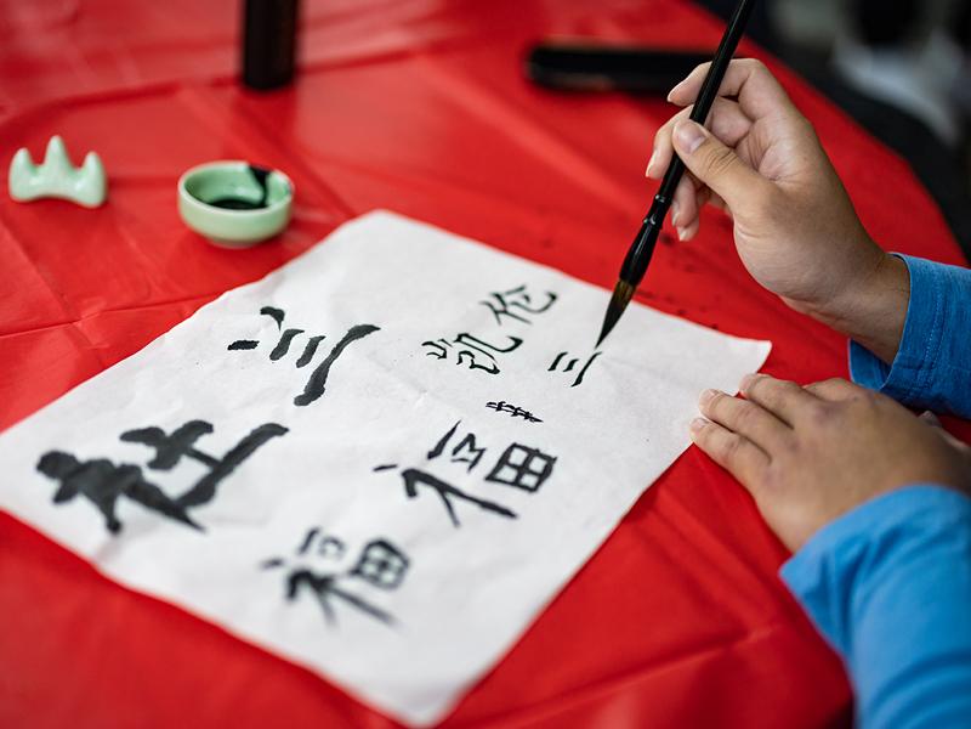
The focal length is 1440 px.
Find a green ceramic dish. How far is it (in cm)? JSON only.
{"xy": [234, 202], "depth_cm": 90.1}
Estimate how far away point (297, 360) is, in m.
0.786
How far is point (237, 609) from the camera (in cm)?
66.2
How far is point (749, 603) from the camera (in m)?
0.707
